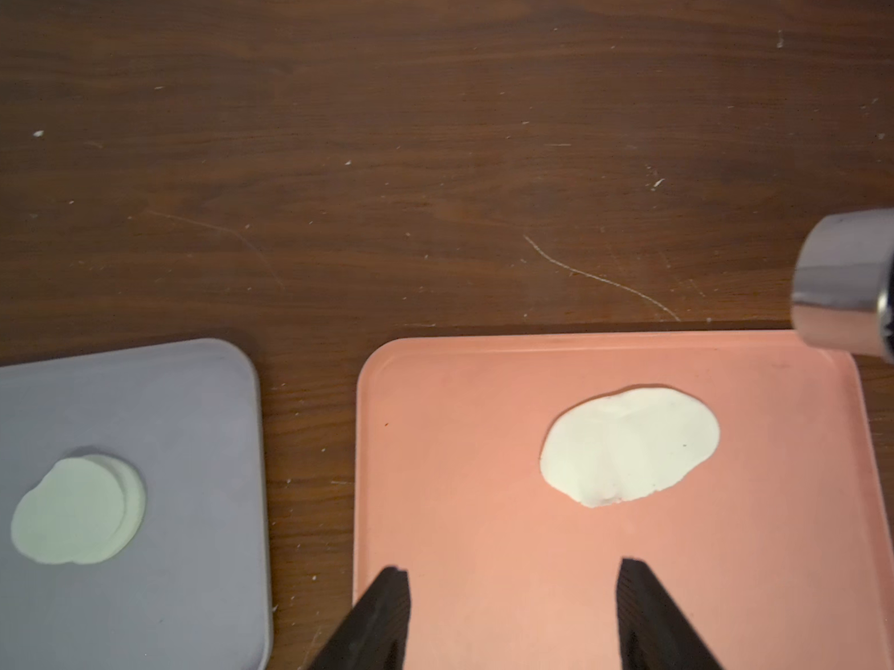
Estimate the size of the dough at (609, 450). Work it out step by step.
True size ≈ 14.1 cm
Edge pixels: (540, 469), (717, 421)
Size in the image = √((717 - 540)² + (469 - 421)²) = 183 px
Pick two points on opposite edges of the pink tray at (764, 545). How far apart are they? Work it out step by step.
True size ≈ 38.9 cm
Edge pixels: (356, 500), (881, 500)
Size in the image = 881 - 356 = 525 px
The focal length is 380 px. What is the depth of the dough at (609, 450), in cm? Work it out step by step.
Depth = focal length × true size / size in the image = 380 × 14.1 / 183 = 29.3 cm
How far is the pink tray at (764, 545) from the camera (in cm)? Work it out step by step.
Depth = focal length × true size / size in the image = 380 × 38.9 / 525 = 28.2 cm
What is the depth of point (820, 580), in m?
0.277
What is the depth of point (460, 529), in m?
0.267
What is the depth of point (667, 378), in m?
0.298
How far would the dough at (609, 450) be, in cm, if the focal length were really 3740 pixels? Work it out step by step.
Depth = focal length × true size / size in the image = 3740 × 14.1 / 183 = 288.2 cm
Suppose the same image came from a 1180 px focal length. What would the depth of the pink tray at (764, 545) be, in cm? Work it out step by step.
Depth = focal length × true size / size in the image = 1180 × 38.9 / 525 = 87.4 cm
